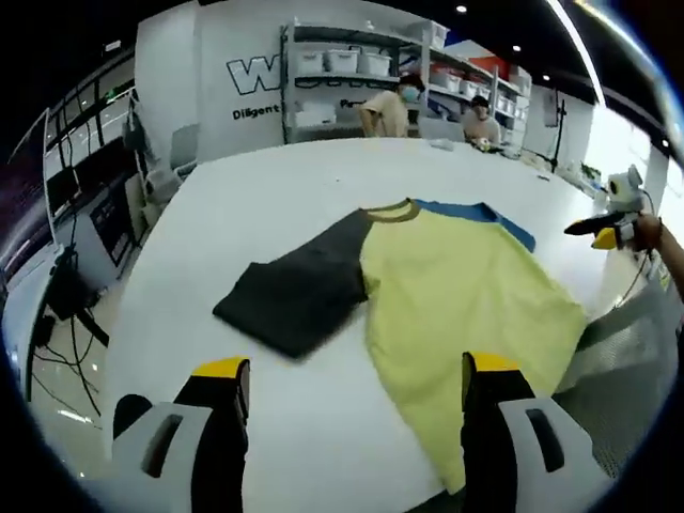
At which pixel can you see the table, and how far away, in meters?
(321, 182), 0.550 meters

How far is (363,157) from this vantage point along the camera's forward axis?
2.473 feet

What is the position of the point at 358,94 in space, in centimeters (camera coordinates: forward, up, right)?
(234.3, 204.6, 14.5)

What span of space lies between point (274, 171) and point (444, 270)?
0.566 meters

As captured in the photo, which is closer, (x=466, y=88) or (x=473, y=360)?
(x=473, y=360)

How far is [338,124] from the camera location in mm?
1993

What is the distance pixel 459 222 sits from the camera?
40.2 cm

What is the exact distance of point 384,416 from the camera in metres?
0.158

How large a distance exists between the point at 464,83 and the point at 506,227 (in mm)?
3164

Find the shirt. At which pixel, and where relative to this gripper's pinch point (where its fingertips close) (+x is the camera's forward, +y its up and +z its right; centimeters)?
[460,289], offset (14.6, 0.7, 15.1)

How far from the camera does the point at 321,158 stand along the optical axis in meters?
0.738

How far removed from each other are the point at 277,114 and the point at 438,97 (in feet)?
8.002

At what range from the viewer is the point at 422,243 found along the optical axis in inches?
13.68

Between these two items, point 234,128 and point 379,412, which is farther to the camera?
point 234,128

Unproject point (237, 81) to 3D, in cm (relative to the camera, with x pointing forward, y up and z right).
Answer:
(170.4, 189.8, -118.9)

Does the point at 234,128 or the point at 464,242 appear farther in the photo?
the point at 234,128

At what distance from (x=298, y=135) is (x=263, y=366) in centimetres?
249.6

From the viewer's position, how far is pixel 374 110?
4.619 feet

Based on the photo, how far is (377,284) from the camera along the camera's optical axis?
0.268 meters
